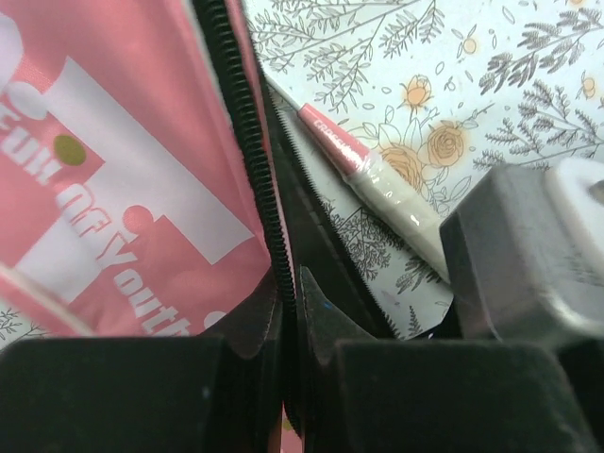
the point at x=134, y=226 camera depth - 17.4cm
depth to the point at x=232, y=259 - 16.7cm
estimated depth of the point at x=71, y=125 - 15.9cm
the point at x=538, y=24 camera distance - 24.4cm
depth at the point at x=291, y=109 - 21.6cm
the point at x=571, y=53-the point at x=92, y=315 closer to camera - the point at x=92, y=315
distance from the point at x=71, y=125 to the point at x=134, y=226 - 5.1cm
